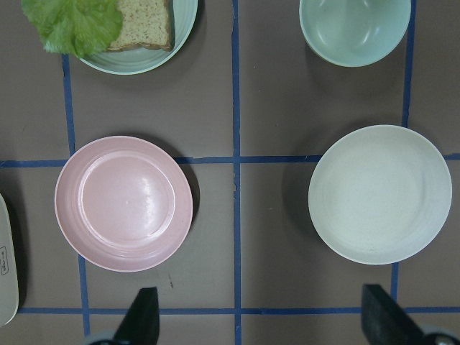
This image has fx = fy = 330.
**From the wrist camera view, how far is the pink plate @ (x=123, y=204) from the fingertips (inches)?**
15.1 in

